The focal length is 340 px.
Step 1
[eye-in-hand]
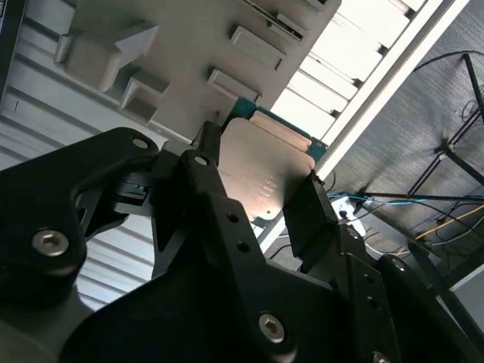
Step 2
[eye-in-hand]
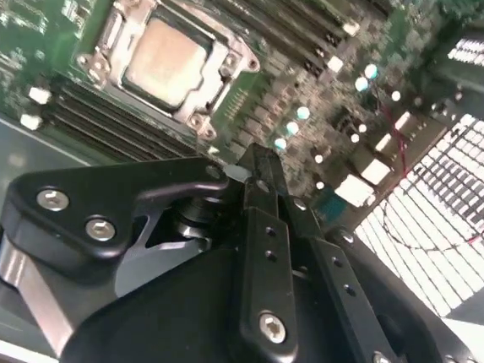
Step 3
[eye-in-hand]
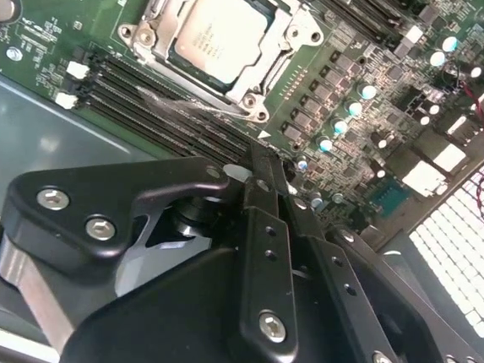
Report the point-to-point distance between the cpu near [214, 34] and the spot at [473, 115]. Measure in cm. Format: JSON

{"value_cm": 16.5}

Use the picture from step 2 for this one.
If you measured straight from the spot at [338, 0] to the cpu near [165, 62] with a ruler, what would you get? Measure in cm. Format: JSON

{"value_cm": 11.4}

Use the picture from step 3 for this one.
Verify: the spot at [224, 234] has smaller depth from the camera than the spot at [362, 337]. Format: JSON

{"value": false}

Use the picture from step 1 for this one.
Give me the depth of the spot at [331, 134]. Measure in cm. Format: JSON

{"value_cm": 39.0}

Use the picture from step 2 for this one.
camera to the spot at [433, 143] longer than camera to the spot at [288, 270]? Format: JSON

{"value": true}

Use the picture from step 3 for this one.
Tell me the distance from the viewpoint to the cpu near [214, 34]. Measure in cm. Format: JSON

{"value_cm": 18.9}

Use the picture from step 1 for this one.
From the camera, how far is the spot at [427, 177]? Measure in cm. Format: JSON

{"value_cm": 128.5}

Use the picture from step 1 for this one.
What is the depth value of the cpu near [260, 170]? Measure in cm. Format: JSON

{"value_cm": 14.5}

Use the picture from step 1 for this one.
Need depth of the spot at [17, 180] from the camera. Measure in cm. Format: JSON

{"value_cm": 7.0}

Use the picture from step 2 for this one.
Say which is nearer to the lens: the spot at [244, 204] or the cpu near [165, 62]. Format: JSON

{"value": "spot at [244, 204]"}

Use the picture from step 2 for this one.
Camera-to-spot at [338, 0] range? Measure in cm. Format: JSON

{"value_cm": 20.3}

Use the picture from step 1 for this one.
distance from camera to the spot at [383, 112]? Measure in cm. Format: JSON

{"value_cm": 122.4}

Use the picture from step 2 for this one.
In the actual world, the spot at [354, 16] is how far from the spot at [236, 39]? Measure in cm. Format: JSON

{"value_cm": 7.5}

